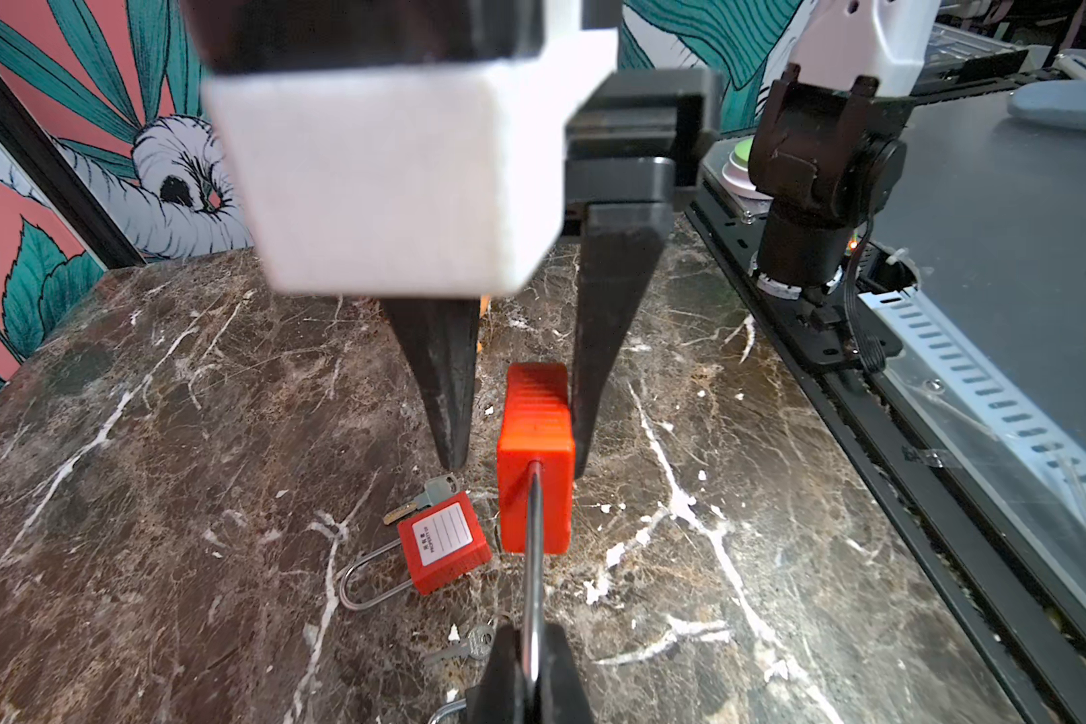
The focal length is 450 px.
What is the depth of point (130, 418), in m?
0.390
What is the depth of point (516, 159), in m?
0.043
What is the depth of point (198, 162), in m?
0.568
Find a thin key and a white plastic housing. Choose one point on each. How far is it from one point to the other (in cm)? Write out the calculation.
Thin key: pixel (440, 489), depth ≈ 30.8 cm
White plastic housing: pixel (865, 38), depth ≈ 26.1 cm
Gap across the image ≈ 36.0 cm
Depth gap = 30.8 − 26.1 = 4.7 cm
Straight-line distance = √(gap across the image² + depth gap²) = √(36.0² + 4.7²) = 36.3 cm
